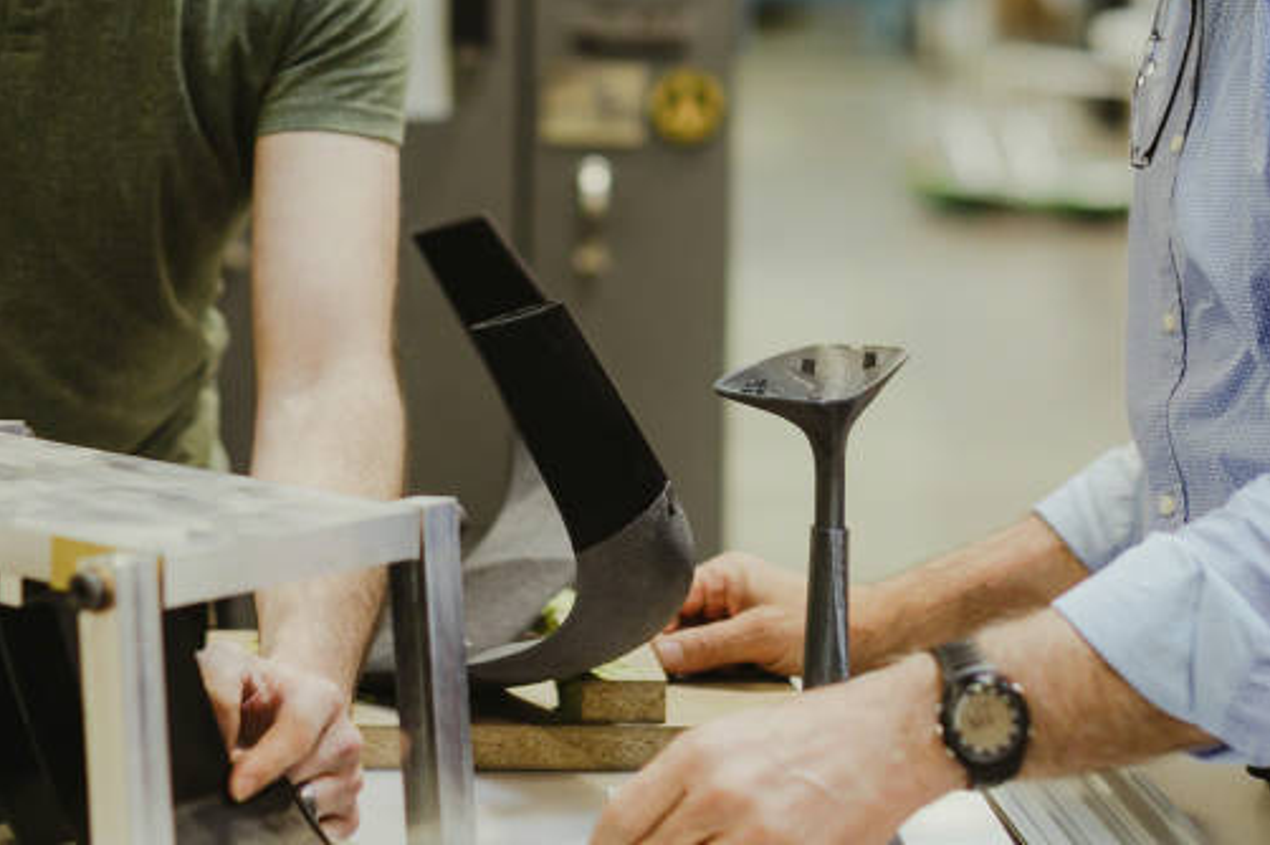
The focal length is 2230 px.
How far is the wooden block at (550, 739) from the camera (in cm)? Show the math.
Edges: (361, 720), (791, 692)
Actual size: about 24.4 cm
Apparent size = sqrt((791 - 361)^2 + (720 - 692)^2) = 431 px
Distance = focal length * actual size / apparent size = 2230 * 24.4 / 431 = 126.2 cm
